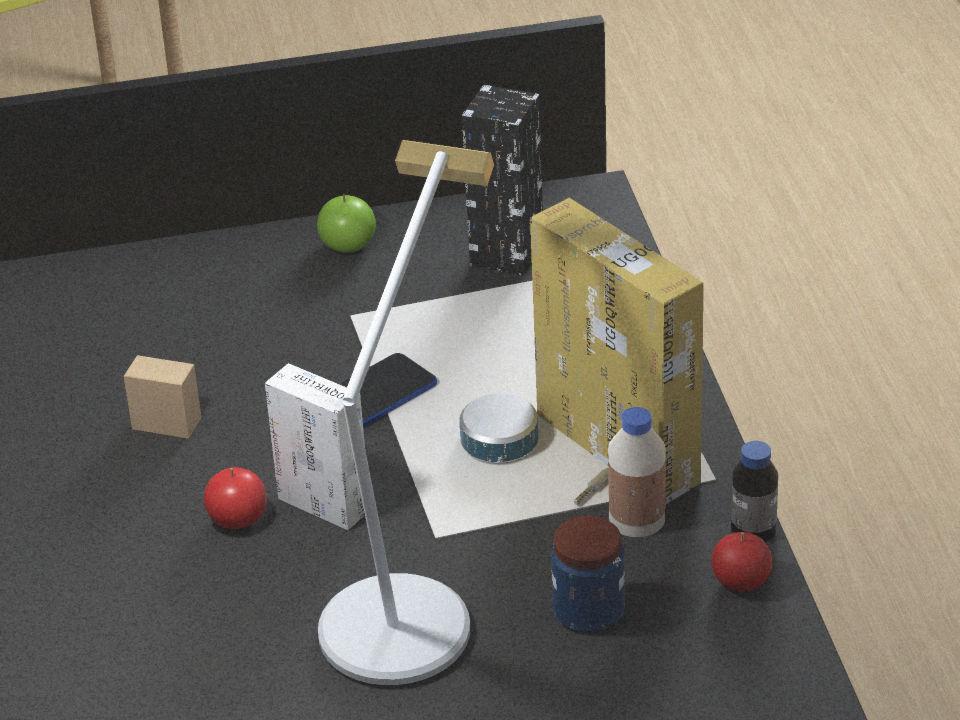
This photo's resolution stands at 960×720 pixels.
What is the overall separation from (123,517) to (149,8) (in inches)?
96.56

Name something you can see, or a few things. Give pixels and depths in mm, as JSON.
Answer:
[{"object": "bottle", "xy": [755, 492], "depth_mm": 2649}]

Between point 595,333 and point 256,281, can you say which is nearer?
point 595,333

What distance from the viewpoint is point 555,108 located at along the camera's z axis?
3340 mm

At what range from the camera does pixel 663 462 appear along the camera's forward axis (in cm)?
266.7

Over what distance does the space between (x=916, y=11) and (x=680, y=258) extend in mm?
916

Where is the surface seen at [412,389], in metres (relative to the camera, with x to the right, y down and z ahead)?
(-0.075, 0.033, 2.901)

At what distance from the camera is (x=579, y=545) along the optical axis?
8.371ft

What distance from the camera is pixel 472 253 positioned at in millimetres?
3087

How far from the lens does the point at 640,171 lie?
4.534m

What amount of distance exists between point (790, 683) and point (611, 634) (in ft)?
0.613

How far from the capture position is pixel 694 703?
251.4cm

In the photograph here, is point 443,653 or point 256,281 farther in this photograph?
point 256,281

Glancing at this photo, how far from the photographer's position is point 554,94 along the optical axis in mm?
3327

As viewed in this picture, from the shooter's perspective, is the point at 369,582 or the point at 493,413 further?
the point at 493,413

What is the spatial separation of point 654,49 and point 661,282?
2307mm

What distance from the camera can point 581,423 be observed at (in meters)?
2.801

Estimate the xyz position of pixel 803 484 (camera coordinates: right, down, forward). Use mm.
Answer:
(480, 185, 3861)
